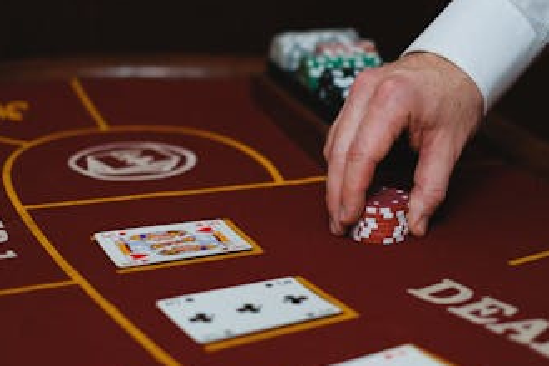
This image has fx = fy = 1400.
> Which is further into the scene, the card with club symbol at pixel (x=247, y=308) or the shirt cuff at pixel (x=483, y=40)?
shirt cuff
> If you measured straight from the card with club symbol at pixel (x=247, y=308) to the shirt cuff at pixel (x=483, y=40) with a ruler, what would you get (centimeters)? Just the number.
29
